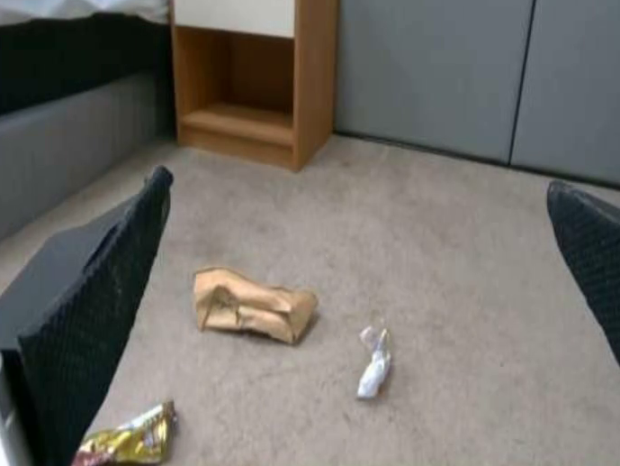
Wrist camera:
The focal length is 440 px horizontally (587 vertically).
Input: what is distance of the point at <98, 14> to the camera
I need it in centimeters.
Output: 99.2 cm
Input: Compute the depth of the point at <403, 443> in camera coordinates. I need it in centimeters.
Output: 54.7 cm
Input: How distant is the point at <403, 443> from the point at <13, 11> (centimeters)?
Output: 85.5 cm
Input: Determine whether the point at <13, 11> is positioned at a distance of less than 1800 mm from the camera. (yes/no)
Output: Yes
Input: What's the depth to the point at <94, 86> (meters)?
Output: 1.023 m
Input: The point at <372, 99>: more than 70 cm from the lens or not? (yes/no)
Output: Yes
